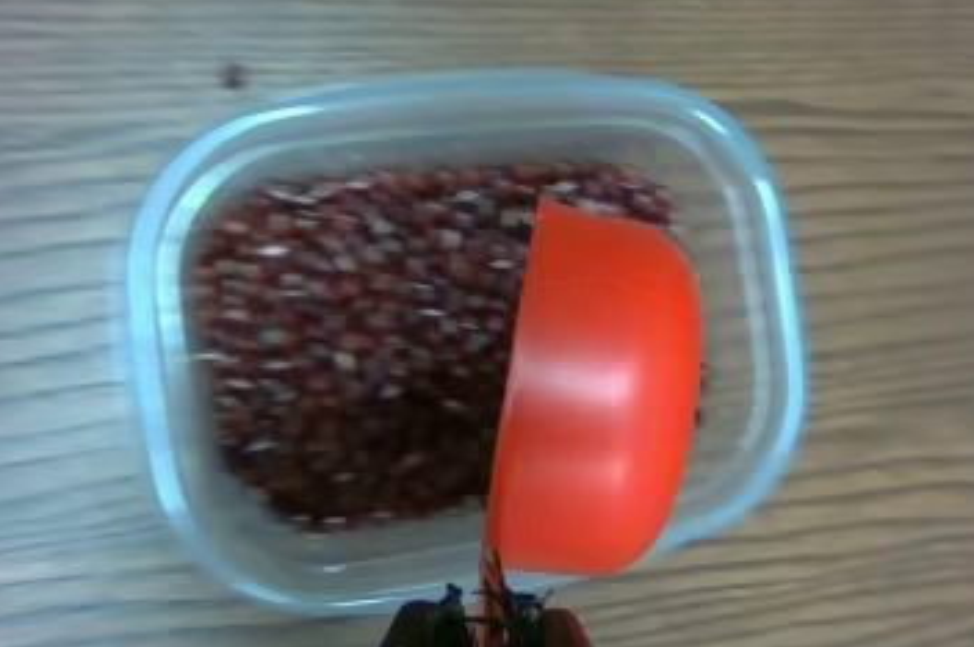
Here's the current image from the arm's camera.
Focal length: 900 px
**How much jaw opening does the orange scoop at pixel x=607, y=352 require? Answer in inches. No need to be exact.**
1 inch

